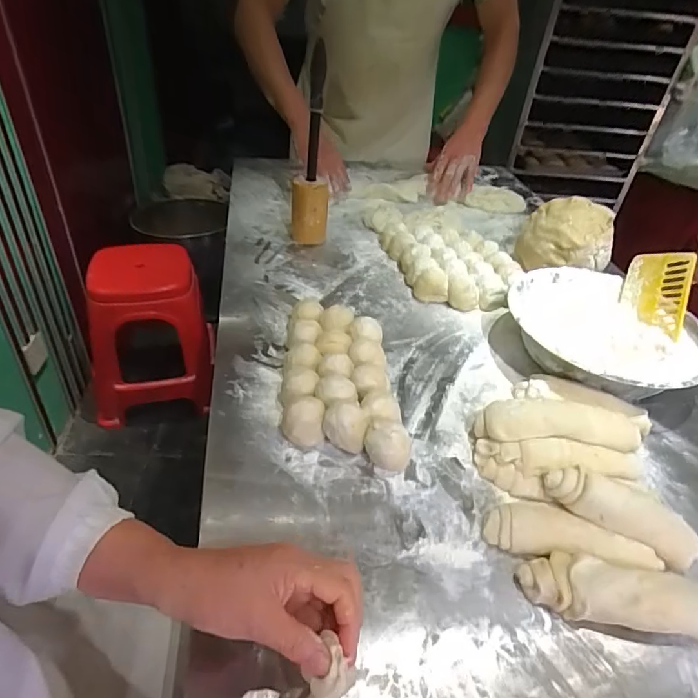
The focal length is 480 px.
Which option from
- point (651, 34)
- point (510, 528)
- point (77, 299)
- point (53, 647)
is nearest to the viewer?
point (53, 647)

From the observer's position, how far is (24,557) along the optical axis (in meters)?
0.33

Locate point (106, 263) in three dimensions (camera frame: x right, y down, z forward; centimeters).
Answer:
(-73.8, -26.0, 147.3)

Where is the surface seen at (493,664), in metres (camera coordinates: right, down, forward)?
(0.122, 0.267, 0.411)

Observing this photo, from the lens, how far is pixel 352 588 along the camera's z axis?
1.132 ft

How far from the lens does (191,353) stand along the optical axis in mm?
1560

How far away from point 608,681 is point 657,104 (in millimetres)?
1929

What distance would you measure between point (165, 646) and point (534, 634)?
1.160ft

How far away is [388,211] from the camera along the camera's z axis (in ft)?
3.39

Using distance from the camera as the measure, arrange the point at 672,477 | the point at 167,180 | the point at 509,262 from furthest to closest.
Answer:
1. the point at 167,180
2. the point at 509,262
3. the point at 672,477

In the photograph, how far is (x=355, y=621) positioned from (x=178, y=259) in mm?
1393

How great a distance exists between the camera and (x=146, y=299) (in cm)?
148.6

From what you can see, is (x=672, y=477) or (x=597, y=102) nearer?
(x=672, y=477)

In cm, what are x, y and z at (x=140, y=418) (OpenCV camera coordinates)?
(-64.1, 21.6, 149.1)

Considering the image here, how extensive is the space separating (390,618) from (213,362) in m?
1.28

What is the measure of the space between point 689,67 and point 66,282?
203.0 cm

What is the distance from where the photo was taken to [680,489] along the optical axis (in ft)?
1.89

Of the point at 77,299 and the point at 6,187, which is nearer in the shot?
the point at 6,187

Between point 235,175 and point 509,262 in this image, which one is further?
point 235,175

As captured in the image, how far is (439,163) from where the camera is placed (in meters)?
1.14

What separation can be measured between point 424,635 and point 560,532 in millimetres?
169

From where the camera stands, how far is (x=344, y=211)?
1139 millimetres

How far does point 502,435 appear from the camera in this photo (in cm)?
55.5
